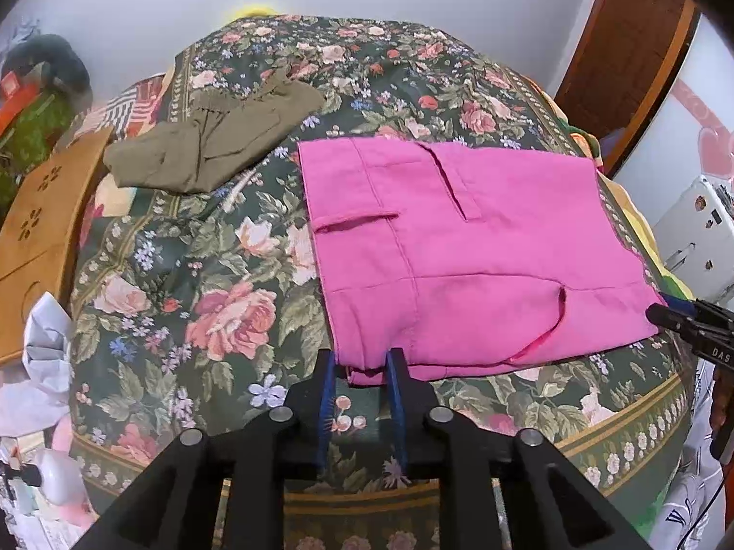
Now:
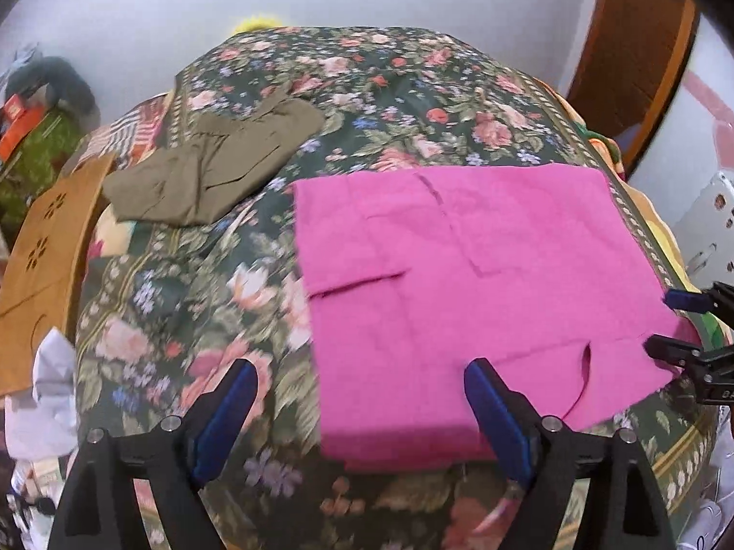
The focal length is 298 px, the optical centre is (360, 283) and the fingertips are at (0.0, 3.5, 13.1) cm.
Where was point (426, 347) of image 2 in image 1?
[419, 272]
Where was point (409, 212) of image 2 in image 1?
[407, 165]
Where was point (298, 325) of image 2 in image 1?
[301, 265]
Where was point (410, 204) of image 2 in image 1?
[408, 157]
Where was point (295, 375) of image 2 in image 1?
[299, 305]
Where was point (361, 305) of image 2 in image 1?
[361, 238]
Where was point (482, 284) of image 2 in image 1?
[468, 227]
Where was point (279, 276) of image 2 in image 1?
[283, 227]
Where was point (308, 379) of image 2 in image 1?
[312, 307]
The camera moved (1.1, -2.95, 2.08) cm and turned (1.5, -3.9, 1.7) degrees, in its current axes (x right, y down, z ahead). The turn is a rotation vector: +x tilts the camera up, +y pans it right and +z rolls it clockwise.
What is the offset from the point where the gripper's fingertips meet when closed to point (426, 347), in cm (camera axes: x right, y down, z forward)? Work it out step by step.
Same point in image 1: (419, 272)
Lens distortion: small
Without the rotation = (419, 272) rotated by (-1.5, 3.9, -1.7) degrees = (440, 278)
Shift in y = 278 - 347 = -69 px
Pixels from centre = 278 - 283 = -5 px
Depth = (focal length × move down - pixels from centre × move ahead) / shift = (298 × (-2.95) - (-5) × 2.08) / (-69) = (-879.1 - (-10.4)) / (-69) = -868.7 / (-69) = 12.6 cm
Right of the camera = (x - centre x) × depth / focal length = (426 - 360) × 12.6 / 298 = 2.8 cm
Down from the camera = (y - centre y) × depth / focal length = (347 - 283) × 12.6 / 298 = 2.7 cm
Offset = (right, down, depth) - fingertips = (2.8, 2.7, 12.6) - (0.0, 3.5, 13.1) = (2.8, -0.8, -0.5) cm
Between the fingers? maybe
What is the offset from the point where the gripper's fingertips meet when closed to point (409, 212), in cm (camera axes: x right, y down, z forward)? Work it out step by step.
Same point in image 1: (407, 165)
Lens distortion: too large to triangulate
Depth ≈ 19.0 cm
Right of the camera = (x - centre x) × depth / focal length = (409 - 360) × 19.0 / 298 = 3.1 cm
Down from the camera = (y - centre y) × depth / focal length = (212 - 283) × 19.0 / 298 = -4.5 cm
Offset = (right, down, depth) - fingertips = (3.1, -4.5, 19.0) - (0.0, 3.5, 13.1) = (3.1, -8.0, 5.9) cm
Between the fingers? no
